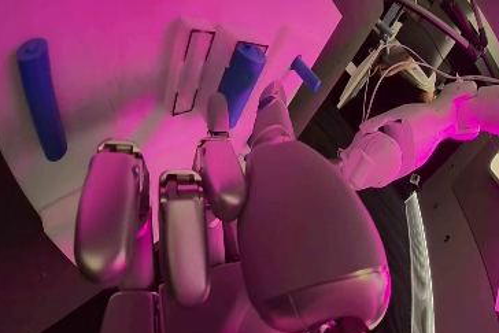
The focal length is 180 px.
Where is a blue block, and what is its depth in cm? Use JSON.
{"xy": [240, 81], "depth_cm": 13.5}
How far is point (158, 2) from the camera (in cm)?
7.7
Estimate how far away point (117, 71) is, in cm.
8.4
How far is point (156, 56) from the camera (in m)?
0.099
